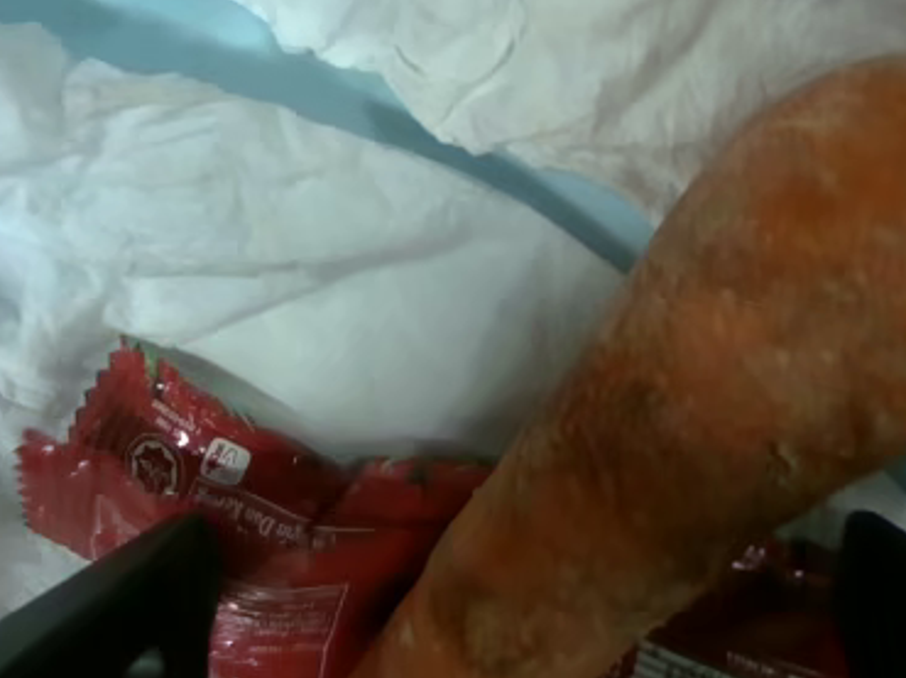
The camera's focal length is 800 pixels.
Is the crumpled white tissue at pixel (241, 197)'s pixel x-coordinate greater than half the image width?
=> no
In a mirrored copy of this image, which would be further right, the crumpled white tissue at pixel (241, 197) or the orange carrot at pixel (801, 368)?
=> the crumpled white tissue
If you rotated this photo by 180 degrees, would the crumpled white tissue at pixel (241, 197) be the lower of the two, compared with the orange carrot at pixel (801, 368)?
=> yes
